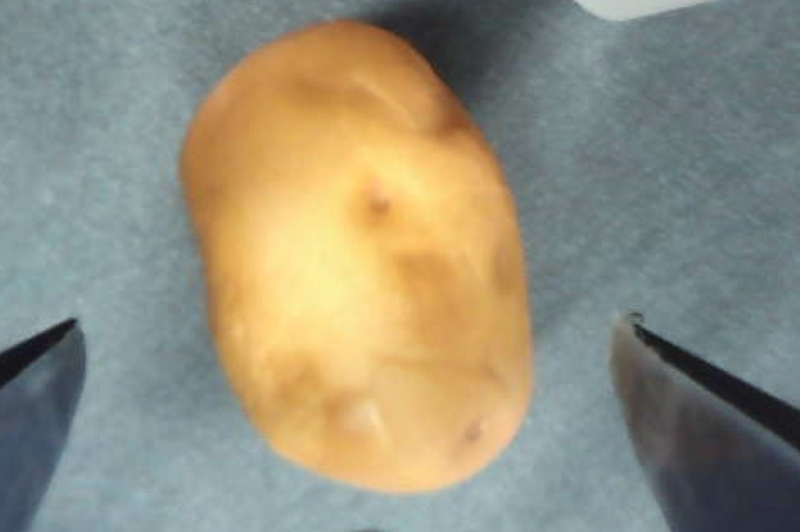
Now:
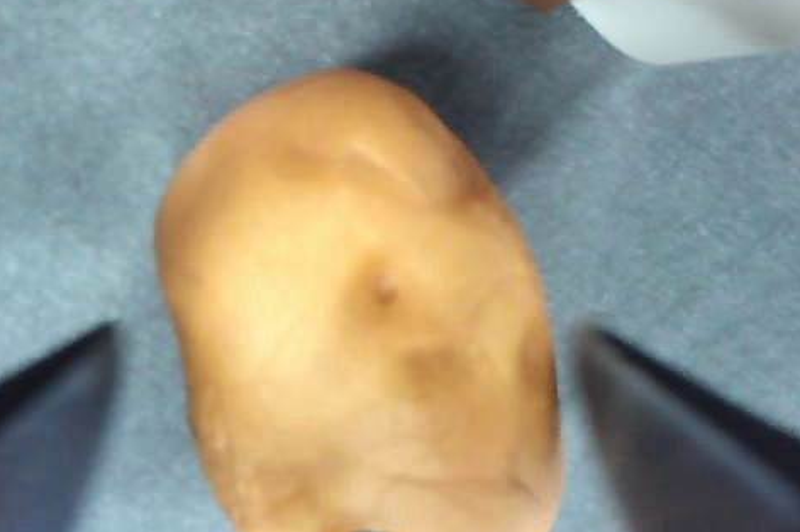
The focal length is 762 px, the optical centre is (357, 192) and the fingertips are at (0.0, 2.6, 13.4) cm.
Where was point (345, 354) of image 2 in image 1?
[346, 254]
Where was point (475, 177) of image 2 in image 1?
[457, 110]
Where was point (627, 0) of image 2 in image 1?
out of view
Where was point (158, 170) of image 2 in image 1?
[178, 115]
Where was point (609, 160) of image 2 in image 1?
[580, 114]
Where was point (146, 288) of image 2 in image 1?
[165, 220]
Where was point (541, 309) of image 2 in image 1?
[512, 225]
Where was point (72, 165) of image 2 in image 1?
[101, 108]
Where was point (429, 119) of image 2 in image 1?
[420, 63]
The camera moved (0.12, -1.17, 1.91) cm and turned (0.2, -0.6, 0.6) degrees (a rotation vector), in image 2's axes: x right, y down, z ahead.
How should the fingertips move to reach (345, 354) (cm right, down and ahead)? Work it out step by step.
Match in image 1: (346, 254)
Lens distortion: small
With the camera's turn undone = (346, 254) rotated by (-0.2, 0.6, -0.6) degrees = (355, 257)
Parallax in y = 257 - 354 = -97 px
Pixels from centre = 257 - 192 = 65 px
Depth = (focal length * move down - pixels from centre * move ahead) / parallax = (762 * (-1.17) - 65 * 1.91) / (-97) = (-891.54 - 124.15) / (-97) = -1015.69 / (-97) = 10.5 cm
Right of the camera = (x - centre x) * depth / focal length = (345 - 357) * 10.5 / 762 = -0.2 cm
Down from the camera = (y - centre y) * depth / focal length = (354 - 192) * 10.5 / 762 = 2.2 cm
Offset = (right, down, depth) - fingertips = (-0.2, 2.2, 10.5) - (0.0, 2.6, 13.4) = (-0.2, -0.4, -2.9) cm
Would closing now pinch that exact spot? maybe
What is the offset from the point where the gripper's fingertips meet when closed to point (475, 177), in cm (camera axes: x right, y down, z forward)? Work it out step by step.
Match in image 1: (457, 110)
Lens distortion: small
With the camera's turn undone = (457, 110) rotated by (-0.2, 0.6, -0.6) degrees = (464, 111)
Parallax in y = 111 - 177 = -66 px
Pixels from centre = 111 - 192 = -81 px
Depth = (focal length * move down - pixels from centre * move ahead) / parallax = (762 * (-1.17) - (-81) * 1.91) / (-66) = (-891.54 - (-154.71)) / (-66) = -736.83 / (-66) = 11.2 cm
Right of the camera = (x - centre x) * depth / focal length = (475 - 357) * 11.2 / 762 = 1.7 cm
Down from the camera = (y - centre y) * depth / focal length = (177 - 192) * 11.2 / 762 = -0.2 cm
Offset = (right, down, depth) - fingertips = (1.7, -0.2, 11.2) - (0.0, 2.6, 13.4) = (1.7, -2.8, -2.2) cm
Would closing now pinch that exact spot? no
